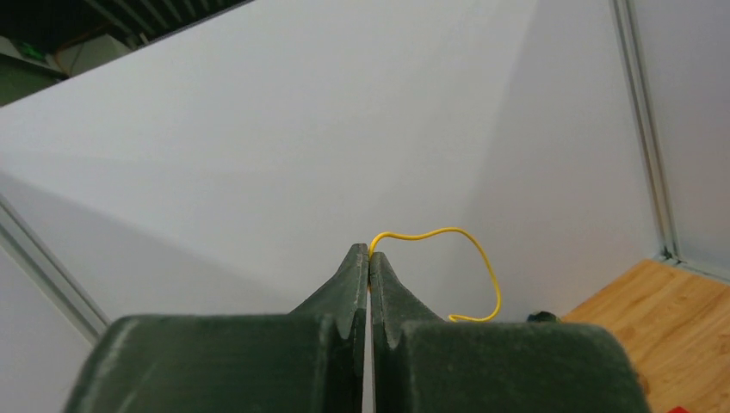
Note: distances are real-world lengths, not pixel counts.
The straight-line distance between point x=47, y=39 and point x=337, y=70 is 335.7 cm.
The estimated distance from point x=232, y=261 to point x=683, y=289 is 102.0 cm.
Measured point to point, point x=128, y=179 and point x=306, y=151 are 29.4 cm apart.
